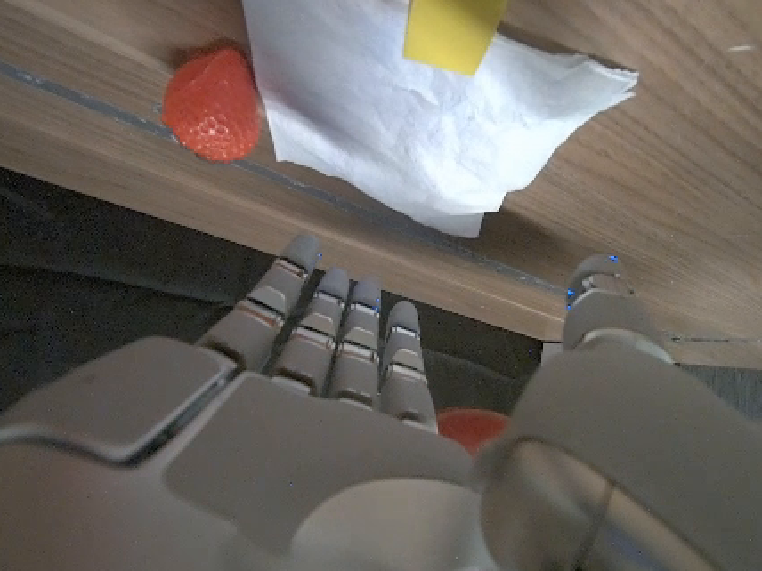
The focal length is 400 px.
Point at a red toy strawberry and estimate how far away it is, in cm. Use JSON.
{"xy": [214, 107], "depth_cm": 17.7}
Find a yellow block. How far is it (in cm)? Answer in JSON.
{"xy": [454, 20], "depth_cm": 11.3}
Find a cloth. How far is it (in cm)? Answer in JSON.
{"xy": [415, 111], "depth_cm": 18.8}
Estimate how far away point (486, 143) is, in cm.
19.2
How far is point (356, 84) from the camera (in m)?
0.180
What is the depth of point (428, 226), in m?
0.337
